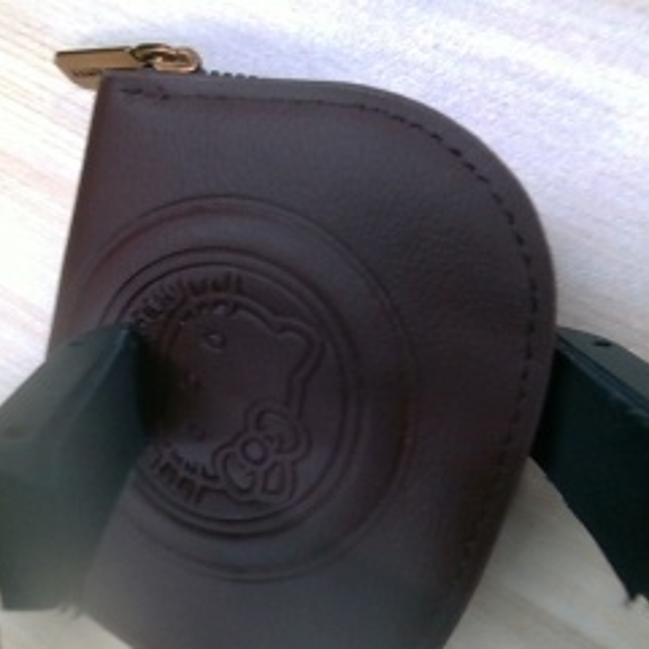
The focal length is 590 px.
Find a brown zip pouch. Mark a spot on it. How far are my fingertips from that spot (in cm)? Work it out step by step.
Where the fingertips would meet: at (326, 369), depth ≈ 11.2 cm
Brown zip pouch: at (306, 239), depth ≈ 8.8 cm
Forward = object depth − fingertip depth = 8.8 − 11.2 = -2.4 cm
Right of the fingertips ≈ -0.5 cm
Down from the fingertips ≈ -2.1 cm
Distance = √(forward² + right² + down²) = √((-2.4)² + (-0.5)² + (-2.1)²) = 3.2 cm
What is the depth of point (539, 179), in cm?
10.1
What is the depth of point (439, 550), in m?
0.09
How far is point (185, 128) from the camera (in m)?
0.09
